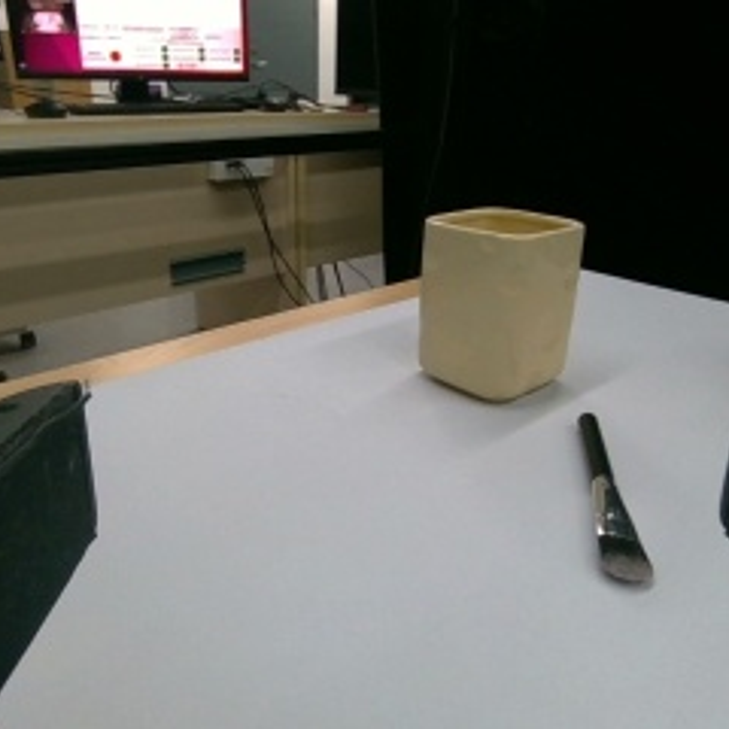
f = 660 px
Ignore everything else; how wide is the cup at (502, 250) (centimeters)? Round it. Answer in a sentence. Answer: I'd estimate 10 centimeters.
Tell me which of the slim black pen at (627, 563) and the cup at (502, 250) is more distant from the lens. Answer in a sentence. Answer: The cup lies farther out.
